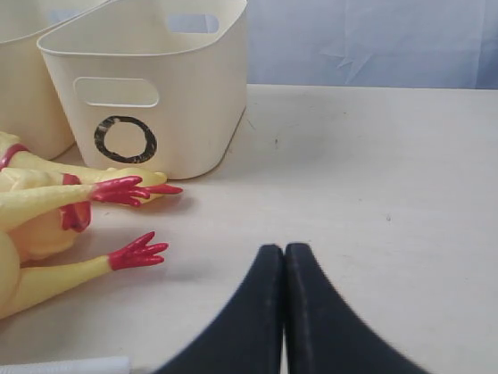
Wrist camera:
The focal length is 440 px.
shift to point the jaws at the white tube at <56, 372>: 14.2 cm to the left, then 15.3 cm down
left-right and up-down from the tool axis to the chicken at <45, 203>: 17.0 cm to the left, then 7.2 cm down
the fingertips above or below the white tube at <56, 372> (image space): above
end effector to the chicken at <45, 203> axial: 19.0 cm
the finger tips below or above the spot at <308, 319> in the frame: above
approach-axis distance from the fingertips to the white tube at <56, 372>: 11.5 cm
